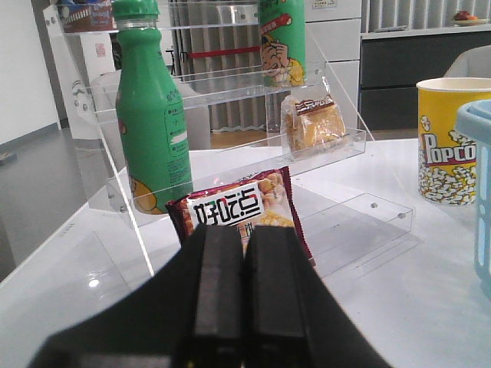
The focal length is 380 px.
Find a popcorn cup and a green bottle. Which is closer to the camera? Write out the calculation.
Popcorn cup: at (447, 152), depth ≈ 54.4 cm
Green bottle: at (149, 101), depth ≈ 35.4 cm
Comparison: 35.4 < 54.4
Closer to the camera: green bottle
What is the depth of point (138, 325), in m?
0.069
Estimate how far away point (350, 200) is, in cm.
61.4
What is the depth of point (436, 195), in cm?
58.1
